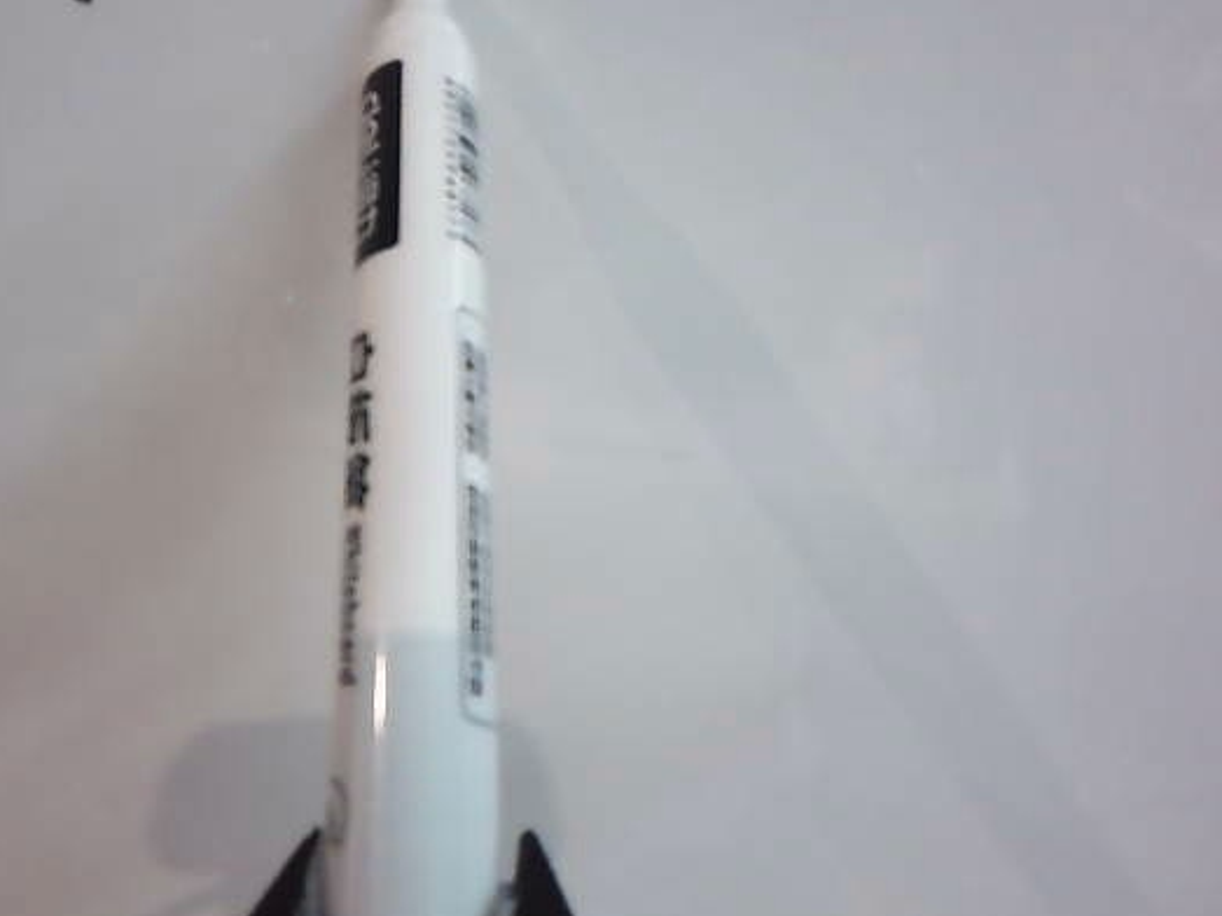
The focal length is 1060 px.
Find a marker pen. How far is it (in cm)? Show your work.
Pixel: (414, 470)
Opposite edges: (348, 464), (486, 461)
Size in the image = √((486 - 348)² + (464 - 461)²) = 138 px
True size ≈ 1.4 cm
Distance = focal length · true size / size in the image = 1060 · 1.4 / 138 = 10.8 cm
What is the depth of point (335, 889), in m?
0.084
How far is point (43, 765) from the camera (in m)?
0.234
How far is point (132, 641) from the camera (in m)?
0.216
